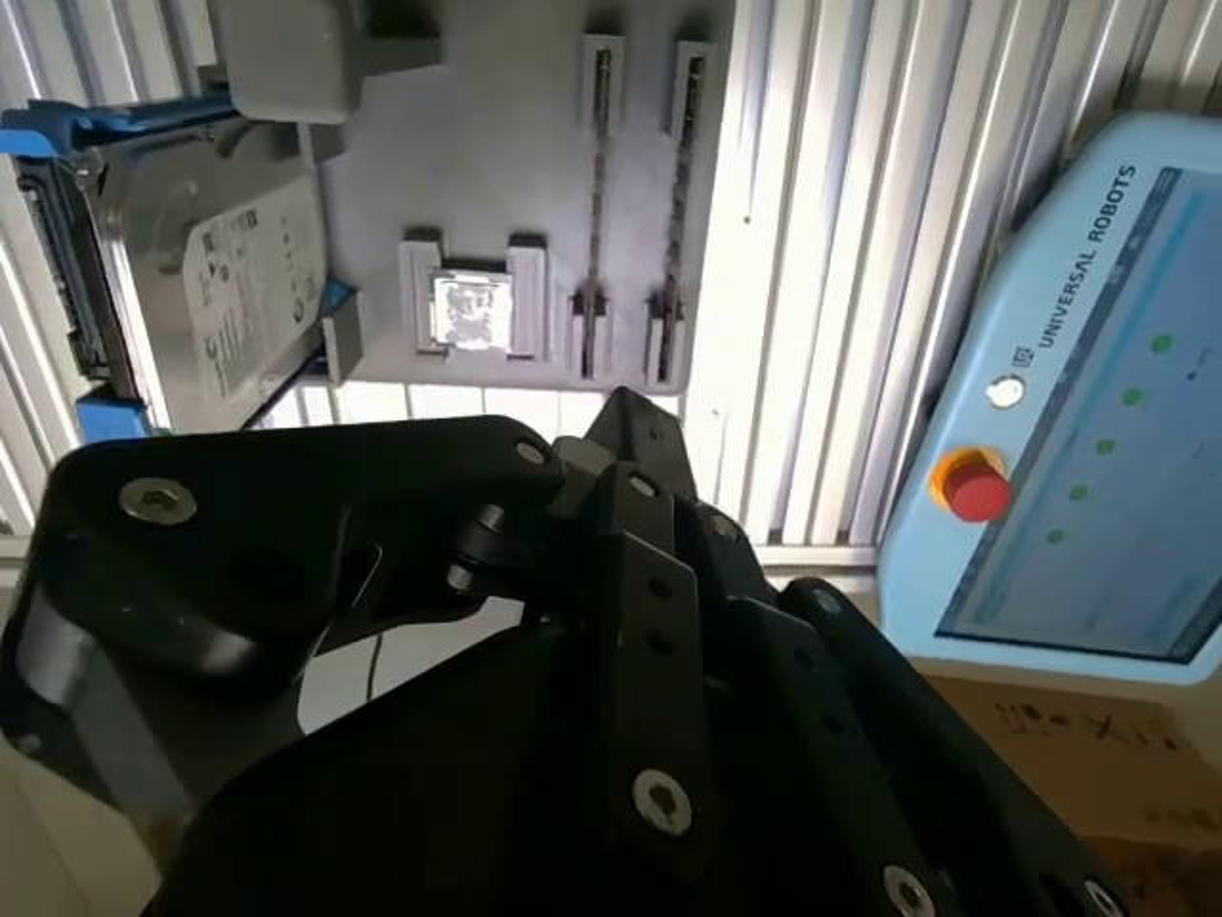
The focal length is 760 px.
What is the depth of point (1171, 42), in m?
0.311
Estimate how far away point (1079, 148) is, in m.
0.330
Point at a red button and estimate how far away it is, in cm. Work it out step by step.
Location: (978, 491)
Edge pixels: (953, 469), (1000, 516)
Apparent size = √((1000 - 953)² + (516 - 469)²) = 66 px
Physical size ≈ 3.2 cm
Depth = focal length · physical size / apparent size = 760 · 3.2 / 66 = 36.8 cm
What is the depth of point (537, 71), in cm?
30.5
